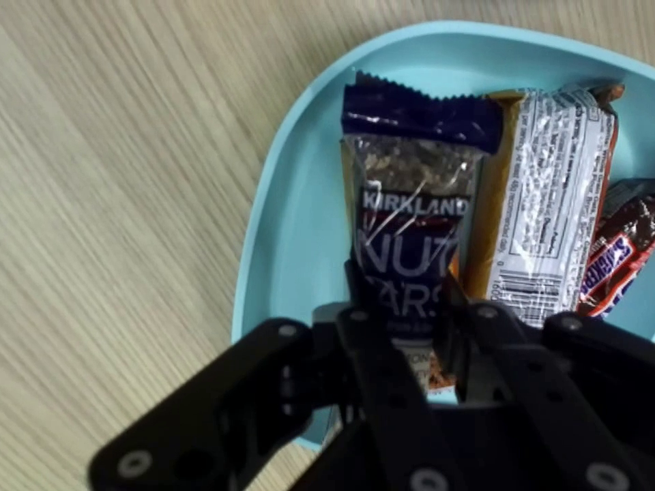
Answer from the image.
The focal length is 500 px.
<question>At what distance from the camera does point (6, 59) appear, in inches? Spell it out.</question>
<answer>Seven inches.</answer>
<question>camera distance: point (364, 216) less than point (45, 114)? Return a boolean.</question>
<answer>True</answer>
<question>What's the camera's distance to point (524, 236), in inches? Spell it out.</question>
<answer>Seven inches.</answer>
